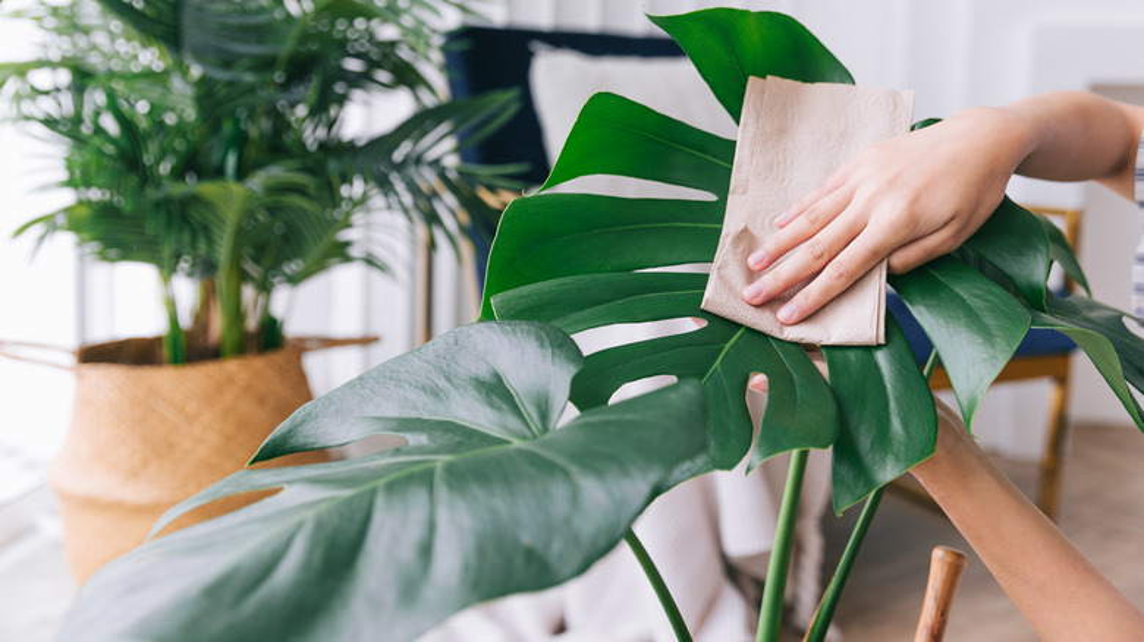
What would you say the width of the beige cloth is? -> 0.11 m.
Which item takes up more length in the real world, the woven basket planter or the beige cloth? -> The woven basket planter.
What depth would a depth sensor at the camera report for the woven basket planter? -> 1.59 m.
